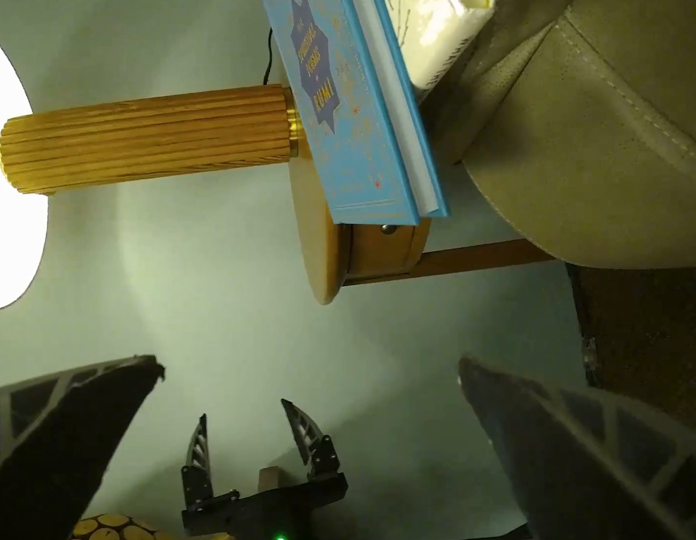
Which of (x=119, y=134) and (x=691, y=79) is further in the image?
(x=119, y=134)

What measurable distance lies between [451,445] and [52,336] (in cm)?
87.3

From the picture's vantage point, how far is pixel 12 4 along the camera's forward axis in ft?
3.610

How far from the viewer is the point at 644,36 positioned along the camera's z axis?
18.8 cm

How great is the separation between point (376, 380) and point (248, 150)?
0.561 m

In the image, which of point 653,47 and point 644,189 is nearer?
point 653,47

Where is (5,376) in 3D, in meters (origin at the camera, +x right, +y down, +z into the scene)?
(-0.729, 0.237, 0.921)

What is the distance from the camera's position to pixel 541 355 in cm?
104.7

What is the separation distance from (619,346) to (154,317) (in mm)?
1007

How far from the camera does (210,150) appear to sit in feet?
2.167

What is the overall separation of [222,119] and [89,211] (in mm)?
544

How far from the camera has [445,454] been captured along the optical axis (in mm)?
988

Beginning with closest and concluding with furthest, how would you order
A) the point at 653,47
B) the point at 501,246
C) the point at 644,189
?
the point at 653,47 < the point at 644,189 < the point at 501,246

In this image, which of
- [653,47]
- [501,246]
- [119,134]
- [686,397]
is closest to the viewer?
[653,47]

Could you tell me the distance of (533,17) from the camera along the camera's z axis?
0.186m

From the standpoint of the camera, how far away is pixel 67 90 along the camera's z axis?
3.496 feet

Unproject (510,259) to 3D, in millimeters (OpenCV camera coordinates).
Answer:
(241, -14, 715)

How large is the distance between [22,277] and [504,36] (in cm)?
87.8

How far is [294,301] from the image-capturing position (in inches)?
40.22

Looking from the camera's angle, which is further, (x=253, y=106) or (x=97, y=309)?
(x=97, y=309)

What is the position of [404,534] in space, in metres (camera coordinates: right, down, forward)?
(0.117, 0.528, 0.947)

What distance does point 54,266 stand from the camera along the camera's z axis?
98.1 cm

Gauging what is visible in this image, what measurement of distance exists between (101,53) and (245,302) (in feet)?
2.436
